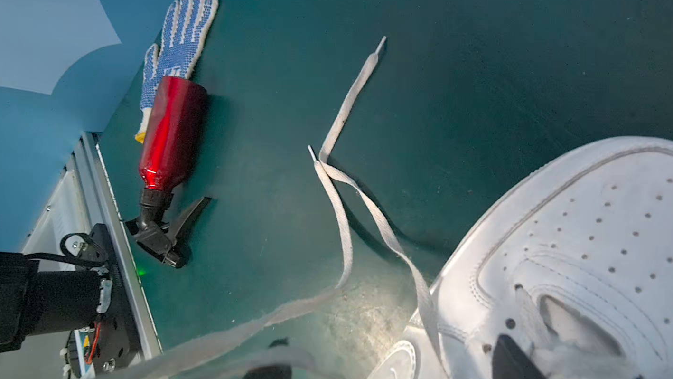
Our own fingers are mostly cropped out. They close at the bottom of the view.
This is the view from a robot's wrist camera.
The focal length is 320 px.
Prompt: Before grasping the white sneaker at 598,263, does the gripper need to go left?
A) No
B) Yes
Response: A

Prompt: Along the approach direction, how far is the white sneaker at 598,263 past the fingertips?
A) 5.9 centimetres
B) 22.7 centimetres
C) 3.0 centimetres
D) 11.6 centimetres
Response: C

